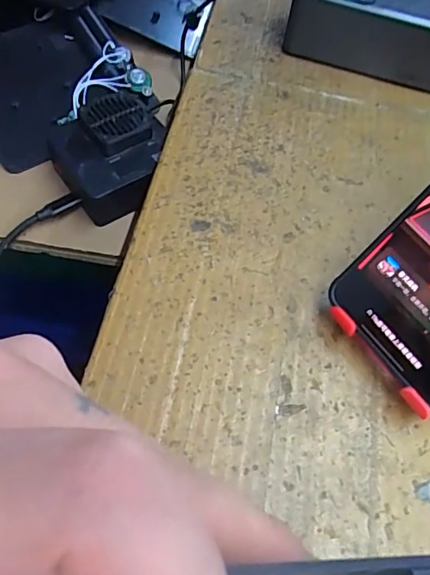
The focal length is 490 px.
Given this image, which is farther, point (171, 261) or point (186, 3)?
point (186, 3)

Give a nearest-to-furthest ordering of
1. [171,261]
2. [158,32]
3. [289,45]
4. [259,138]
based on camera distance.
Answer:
[171,261], [259,138], [289,45], [158,32]

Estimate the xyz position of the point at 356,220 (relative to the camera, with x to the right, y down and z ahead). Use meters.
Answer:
(0.085, -0.040, 0.294)

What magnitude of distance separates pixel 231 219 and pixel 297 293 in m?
0.060

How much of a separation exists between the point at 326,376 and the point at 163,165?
16.2cm

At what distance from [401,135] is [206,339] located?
0.694 feet

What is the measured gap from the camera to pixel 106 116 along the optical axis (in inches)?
13.25

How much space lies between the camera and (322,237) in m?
0.284

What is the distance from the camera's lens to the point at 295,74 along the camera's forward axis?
1.183 ft

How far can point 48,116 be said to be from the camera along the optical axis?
1.233ft

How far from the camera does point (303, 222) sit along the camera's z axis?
289 mm

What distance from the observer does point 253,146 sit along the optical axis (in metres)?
0.319

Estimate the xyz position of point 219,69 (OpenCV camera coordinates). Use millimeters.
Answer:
(3, -160, 360)

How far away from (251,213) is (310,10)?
0.172 m

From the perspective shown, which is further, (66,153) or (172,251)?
(66,153)

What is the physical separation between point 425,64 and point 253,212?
0.189 m

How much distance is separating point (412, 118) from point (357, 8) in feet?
0.278

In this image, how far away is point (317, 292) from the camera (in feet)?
0.862

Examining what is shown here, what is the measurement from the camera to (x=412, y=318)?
22.0 centimetres

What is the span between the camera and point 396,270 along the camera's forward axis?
224 mm

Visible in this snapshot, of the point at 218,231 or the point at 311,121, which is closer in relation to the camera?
the point at 218,231

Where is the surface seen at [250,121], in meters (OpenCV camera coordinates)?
(0.024, -0.113, 0.332)

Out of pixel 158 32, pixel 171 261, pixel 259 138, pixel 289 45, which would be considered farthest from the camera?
pixel 158 32
